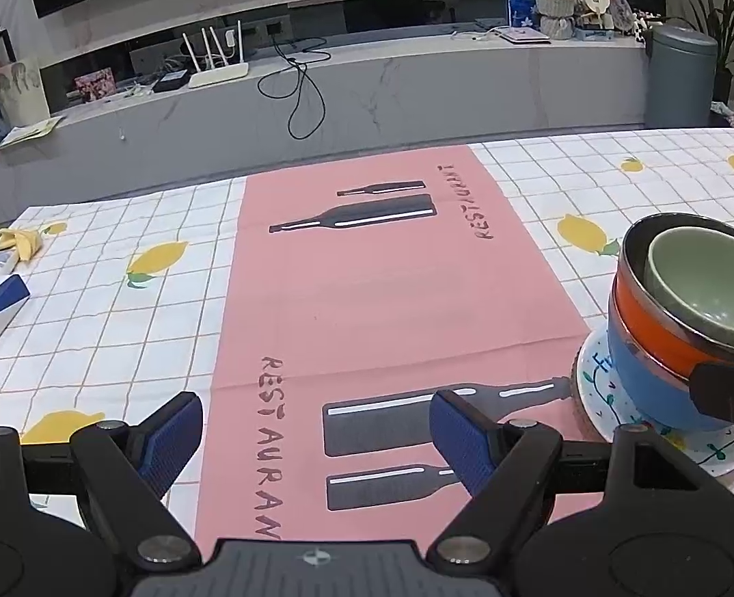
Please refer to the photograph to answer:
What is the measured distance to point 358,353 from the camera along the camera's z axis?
1.256 ft

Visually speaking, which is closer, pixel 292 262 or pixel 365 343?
pixel 365 343

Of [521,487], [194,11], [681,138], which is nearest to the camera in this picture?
[521,487]

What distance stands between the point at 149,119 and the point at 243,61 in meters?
0.370

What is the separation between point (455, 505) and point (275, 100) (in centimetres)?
143.0

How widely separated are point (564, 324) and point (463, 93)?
1.337 metres

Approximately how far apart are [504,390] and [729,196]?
428 millimetres

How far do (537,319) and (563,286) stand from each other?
5.0 centimetres

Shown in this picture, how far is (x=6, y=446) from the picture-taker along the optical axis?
0.075 m

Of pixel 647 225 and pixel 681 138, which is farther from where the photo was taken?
pixel 681 138

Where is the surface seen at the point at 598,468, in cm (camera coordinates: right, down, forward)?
(4.8, 3.5, 9.3)

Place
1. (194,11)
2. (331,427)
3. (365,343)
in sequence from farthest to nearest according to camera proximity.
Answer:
(194,11)
(365,343)
(331,427)

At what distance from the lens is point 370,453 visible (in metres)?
0.315

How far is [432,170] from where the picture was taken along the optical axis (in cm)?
59.7

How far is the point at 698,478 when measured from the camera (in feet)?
0.239

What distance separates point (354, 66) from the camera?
1.441 metres

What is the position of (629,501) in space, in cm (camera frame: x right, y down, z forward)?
(4.2, 3.2, 6.8)

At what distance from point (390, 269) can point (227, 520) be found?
0.853ft

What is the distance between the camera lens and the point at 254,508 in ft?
0.944

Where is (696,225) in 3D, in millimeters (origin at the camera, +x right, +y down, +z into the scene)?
(209, -43, 270)

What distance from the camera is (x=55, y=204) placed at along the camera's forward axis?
61.64 inches

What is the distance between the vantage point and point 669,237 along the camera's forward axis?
0.263 m
